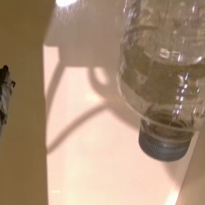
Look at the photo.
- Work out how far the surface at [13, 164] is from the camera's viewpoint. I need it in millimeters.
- The range from the camera to the surface at [13, 164] is 248 mm.
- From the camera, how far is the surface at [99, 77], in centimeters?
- Measured from the camera, the surface at [99, 77] is 20.2 cm away.
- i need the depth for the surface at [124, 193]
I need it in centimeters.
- The surface at [124, 193] has a depth from the camera of 27.3 cm.
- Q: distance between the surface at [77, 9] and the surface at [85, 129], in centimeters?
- A string stretched from the surface at [77, 9] to the surface at [85, 129] would measure 8.8 cm.
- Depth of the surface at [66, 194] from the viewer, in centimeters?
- The depth of the surface at [66, 194] is 27.1 cm.
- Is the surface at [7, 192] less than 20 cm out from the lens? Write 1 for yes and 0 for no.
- 0
